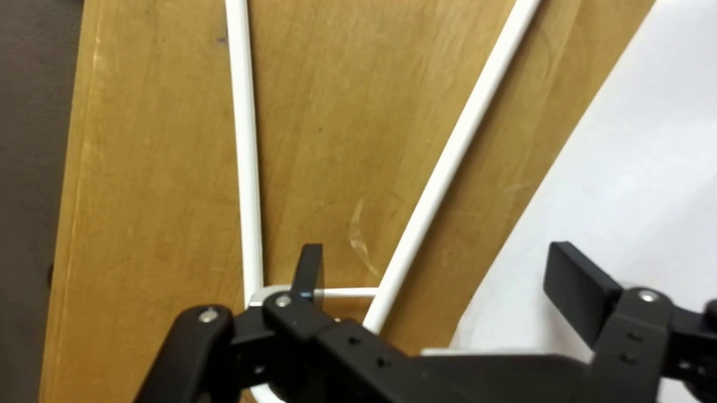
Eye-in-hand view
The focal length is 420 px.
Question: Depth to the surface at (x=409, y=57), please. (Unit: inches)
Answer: 6.3

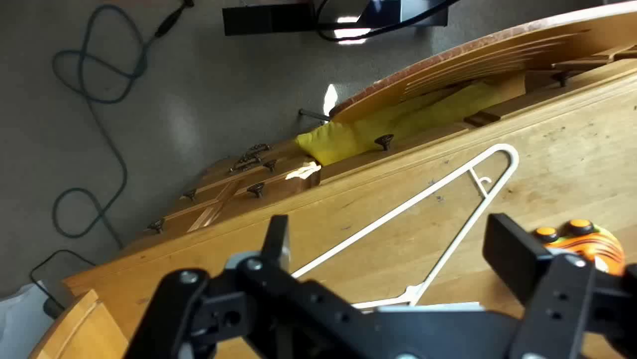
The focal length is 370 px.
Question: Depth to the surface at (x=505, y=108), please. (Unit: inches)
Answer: 19.6

